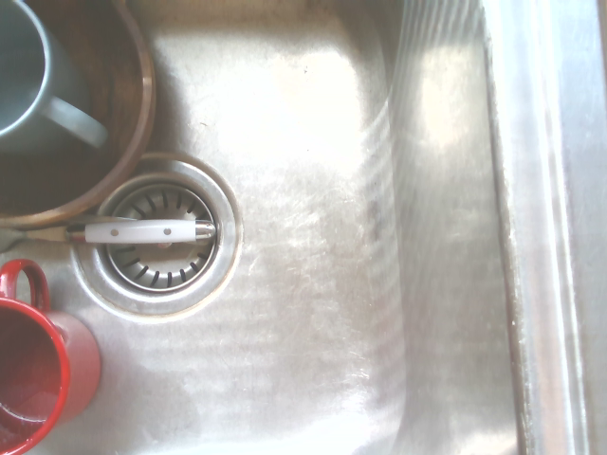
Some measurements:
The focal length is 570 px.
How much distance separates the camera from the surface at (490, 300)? Estimated at 0.23m.
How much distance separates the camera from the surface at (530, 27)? Estimated at 0.21m.
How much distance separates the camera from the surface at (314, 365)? Estimated at 0.40m.
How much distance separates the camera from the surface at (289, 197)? Estimated at 0.41m.
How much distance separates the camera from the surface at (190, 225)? Estimated at 0.41m.
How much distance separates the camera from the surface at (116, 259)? Estimated at 0.42m.
